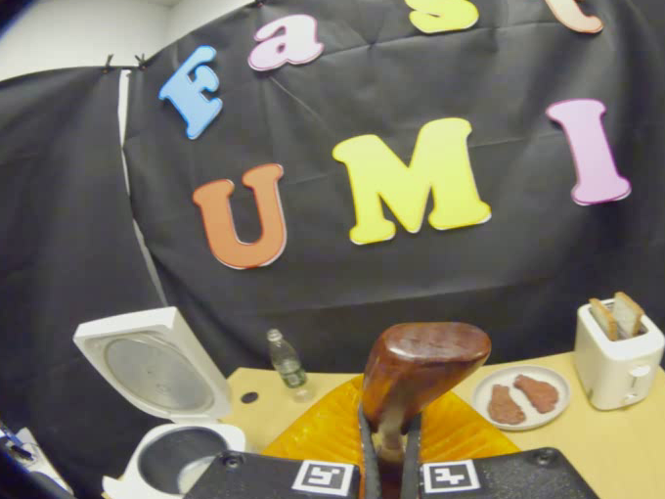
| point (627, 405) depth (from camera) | 12.0in |
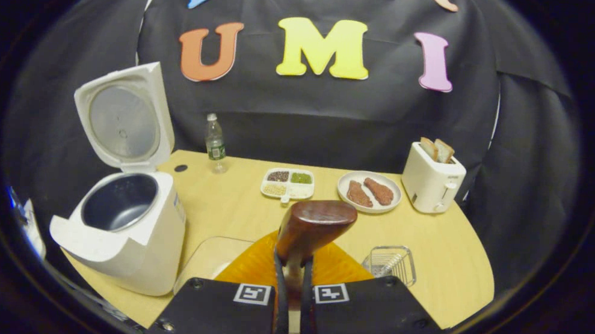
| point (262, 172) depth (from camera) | 25.9in |
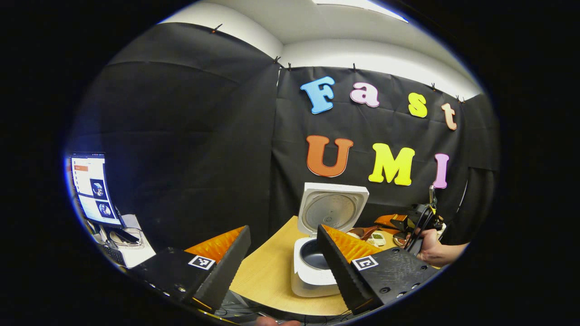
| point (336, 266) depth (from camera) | 3.1in |
